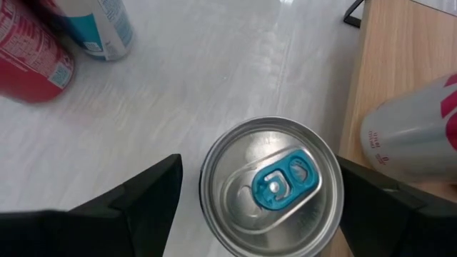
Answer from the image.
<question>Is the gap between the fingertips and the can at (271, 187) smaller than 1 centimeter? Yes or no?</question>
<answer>No.</answer>
